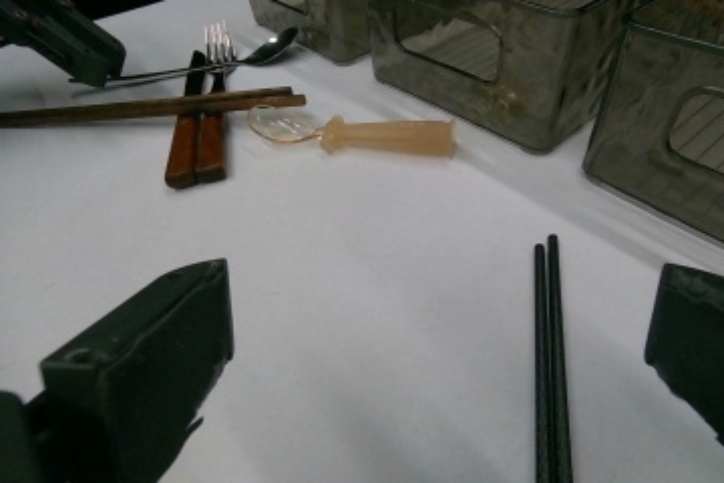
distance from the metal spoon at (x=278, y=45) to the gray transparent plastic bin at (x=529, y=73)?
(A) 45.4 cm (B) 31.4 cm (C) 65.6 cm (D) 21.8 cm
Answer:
(D)
